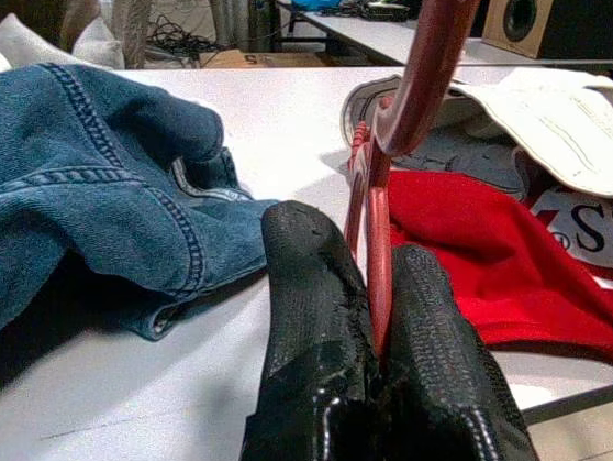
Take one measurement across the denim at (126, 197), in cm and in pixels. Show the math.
Real size ~ 13.9 cm
Opposite edges: (126, 80), (126, 327)
Apparent size = 327 - 80 = 247 px
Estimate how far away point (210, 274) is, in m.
0.230
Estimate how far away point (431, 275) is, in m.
0.078
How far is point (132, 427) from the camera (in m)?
0.196
